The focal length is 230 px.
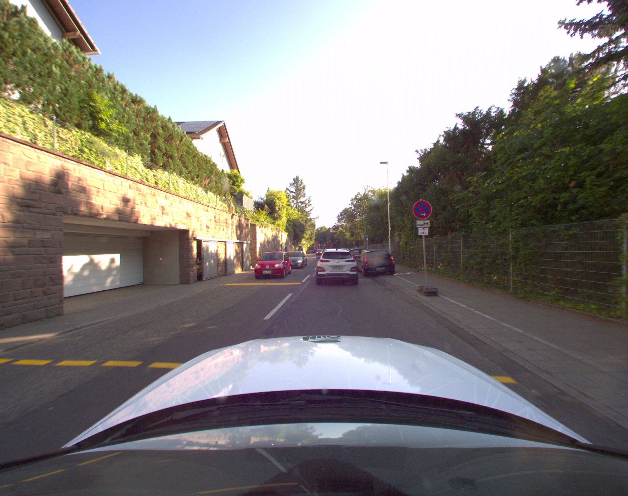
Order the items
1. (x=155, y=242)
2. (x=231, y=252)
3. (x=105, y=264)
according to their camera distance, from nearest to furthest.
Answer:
1. (x=105, y=264)
2. (x=155, y=242)
3. (x=231, y=252)

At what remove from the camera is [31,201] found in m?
5.16

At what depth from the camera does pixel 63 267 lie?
5745 millimetres

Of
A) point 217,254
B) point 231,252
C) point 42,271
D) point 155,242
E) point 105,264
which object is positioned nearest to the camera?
point 42,271

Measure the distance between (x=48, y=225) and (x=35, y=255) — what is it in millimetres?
729

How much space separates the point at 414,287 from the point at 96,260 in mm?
12053

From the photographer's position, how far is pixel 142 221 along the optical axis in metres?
8.19

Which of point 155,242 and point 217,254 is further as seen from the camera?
point 217,254

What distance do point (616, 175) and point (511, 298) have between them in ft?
10.7

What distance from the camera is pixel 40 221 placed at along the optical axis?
5336mm

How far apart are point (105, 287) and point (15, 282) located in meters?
4.99

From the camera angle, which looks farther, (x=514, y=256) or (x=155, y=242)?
(x=155, y=242)

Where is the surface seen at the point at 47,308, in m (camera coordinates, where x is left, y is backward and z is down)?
(6.26, -5.43, 1.40)

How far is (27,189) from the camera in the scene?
5134 millimetres

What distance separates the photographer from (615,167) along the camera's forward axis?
4750 millimetres

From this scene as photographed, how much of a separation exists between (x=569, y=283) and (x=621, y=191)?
2499 mm

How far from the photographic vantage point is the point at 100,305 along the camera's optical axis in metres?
6.85

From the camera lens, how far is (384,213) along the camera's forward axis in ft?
86.9

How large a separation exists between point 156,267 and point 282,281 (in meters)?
5.92

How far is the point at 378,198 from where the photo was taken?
28.4 meters

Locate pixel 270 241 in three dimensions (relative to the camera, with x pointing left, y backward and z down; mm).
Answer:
(4847, -23878, -551)

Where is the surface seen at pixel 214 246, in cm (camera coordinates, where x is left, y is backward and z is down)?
(572, -1292, 1)

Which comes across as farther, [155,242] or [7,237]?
[155,242]
